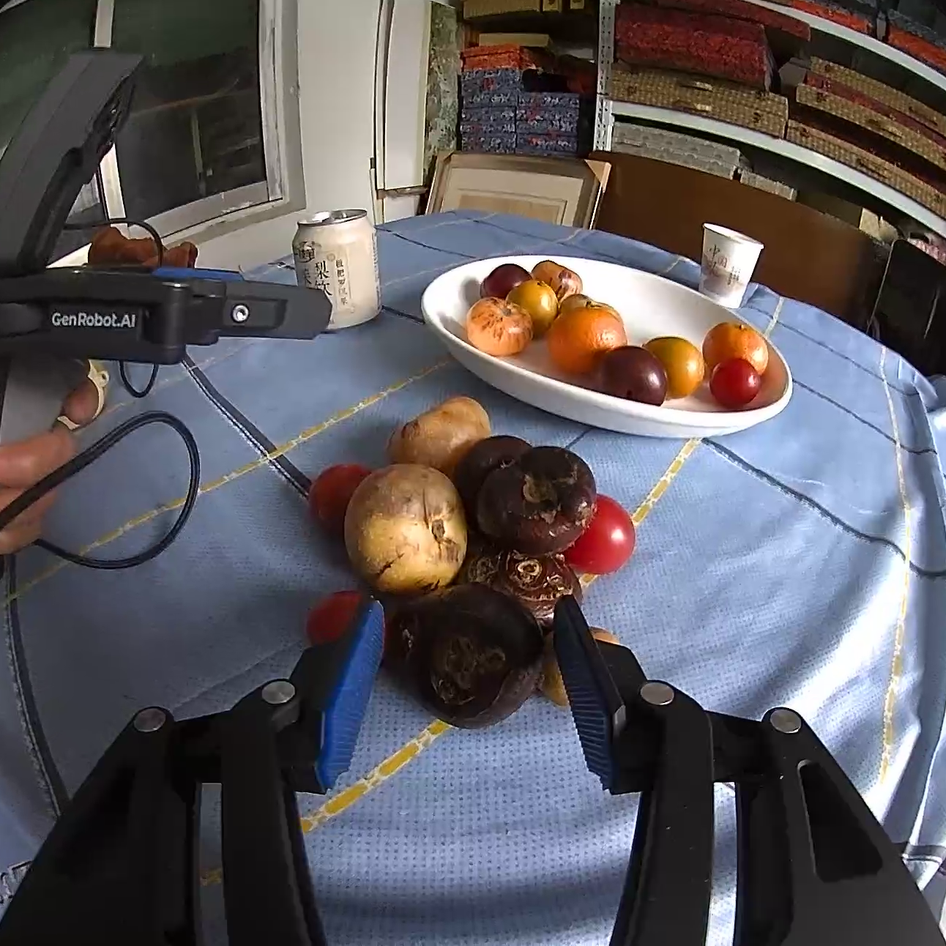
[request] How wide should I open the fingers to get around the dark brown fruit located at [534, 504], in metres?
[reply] 0.04 m.
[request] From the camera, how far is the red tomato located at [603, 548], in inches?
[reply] 6 in.
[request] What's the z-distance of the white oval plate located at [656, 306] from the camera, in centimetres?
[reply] 35 cm.
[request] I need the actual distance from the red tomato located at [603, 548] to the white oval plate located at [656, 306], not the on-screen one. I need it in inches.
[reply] 11 in.
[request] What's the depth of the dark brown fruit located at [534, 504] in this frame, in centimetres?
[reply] 14 cm.
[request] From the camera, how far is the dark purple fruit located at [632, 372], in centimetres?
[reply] 21 cm.
